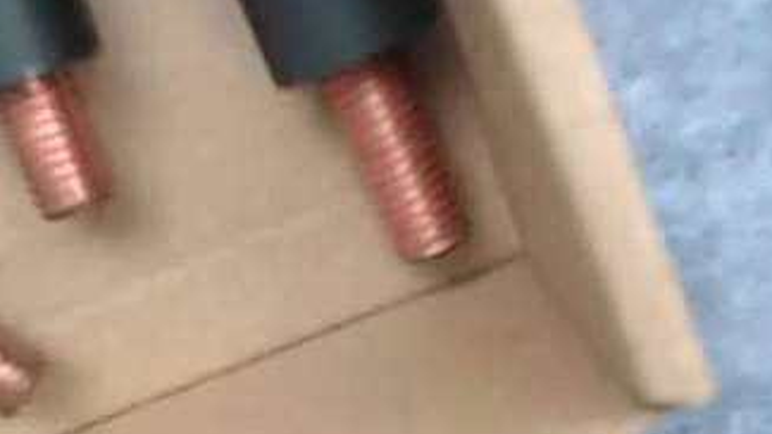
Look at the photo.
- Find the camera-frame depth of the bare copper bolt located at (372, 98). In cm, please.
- 10.3 cm
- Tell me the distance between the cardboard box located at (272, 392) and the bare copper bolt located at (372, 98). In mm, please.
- 31 mm
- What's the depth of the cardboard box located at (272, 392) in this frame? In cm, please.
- 11.0 cm
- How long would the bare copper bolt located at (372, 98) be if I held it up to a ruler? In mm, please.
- 20 mm
